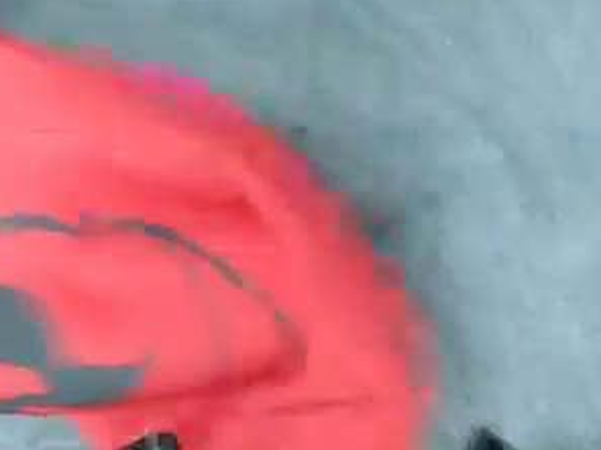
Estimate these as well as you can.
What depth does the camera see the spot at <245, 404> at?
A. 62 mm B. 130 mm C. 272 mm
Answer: C
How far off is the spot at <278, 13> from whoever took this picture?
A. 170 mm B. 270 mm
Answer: B
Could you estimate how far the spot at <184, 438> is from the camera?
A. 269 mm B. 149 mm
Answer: A
